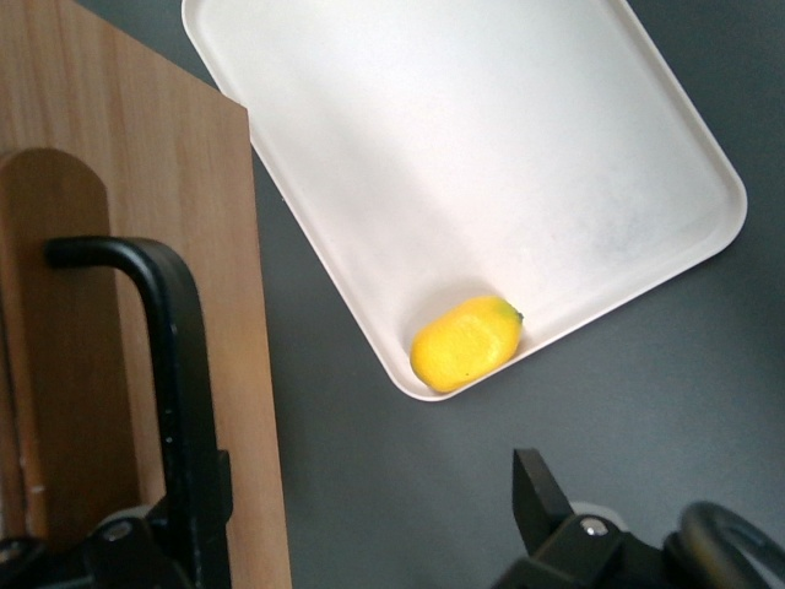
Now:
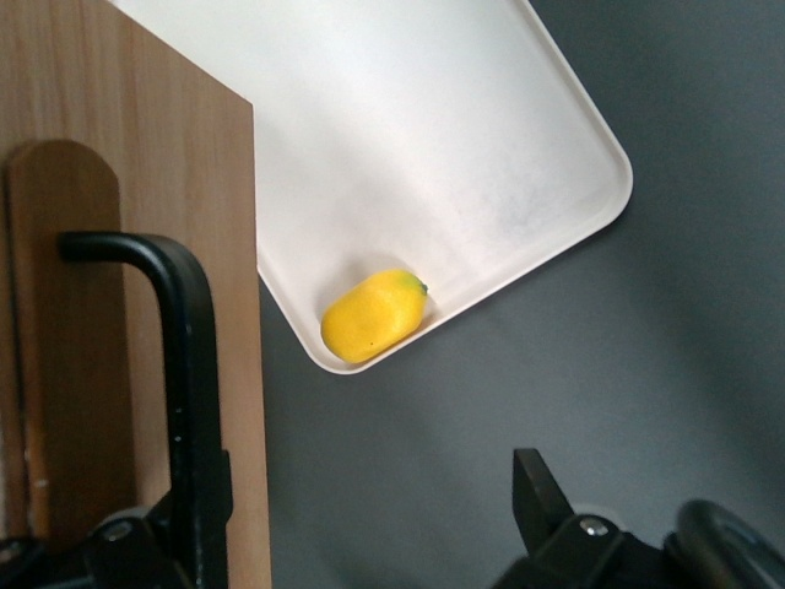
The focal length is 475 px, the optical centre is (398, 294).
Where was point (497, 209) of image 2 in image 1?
[594, 234]
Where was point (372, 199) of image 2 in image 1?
[461, 222]
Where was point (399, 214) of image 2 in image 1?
[489, 238]
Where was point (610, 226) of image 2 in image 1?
[719, 254]
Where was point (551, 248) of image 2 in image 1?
[652, 275]
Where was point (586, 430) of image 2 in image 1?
[686, 463]
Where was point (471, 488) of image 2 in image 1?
hidden
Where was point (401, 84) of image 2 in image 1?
[494, 104]
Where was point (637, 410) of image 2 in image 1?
[742, 445]
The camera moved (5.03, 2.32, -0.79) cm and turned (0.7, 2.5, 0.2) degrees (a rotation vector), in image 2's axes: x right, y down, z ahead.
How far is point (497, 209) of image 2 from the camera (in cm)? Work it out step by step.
In image 1: (594, 234)
Lens distortion: small
Corrected for the turn = (594, 234) rotated by (-0.7, -2.5, -0.2) degrees = (570, 240)
Shift in x = 570 - 497 = 73 px
Pixels from centre = 570 - 398 = 172 px
Depth = (focal length × move right - pixels from centre × move ahead) / shift = (475 × 5.03 - 172 × (-0.79)) / 73 = (2389.25 - (-135.88)) / 73 = 2525.13 / 73 = 34.6 cm
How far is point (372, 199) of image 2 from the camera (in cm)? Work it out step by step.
In image 1: (461, 222)
Lens distortion: small
Corrected for the turn = (461, 222) rotated by (-0.7, -2.5, -0.2) degrees = (440, 228)
Shift in x = 440 - 372 = 68 px
Pixels from centre = 440 - 398 = 42 px
Depth = (focal length × move right - pixels from centre × move ahead) / shift = (475 × 5.03 - 42 × (-0.79)) / 68 = (2389.25 - (-33.18)) / 68 = 2422.43 / 68 = 35.6 cm
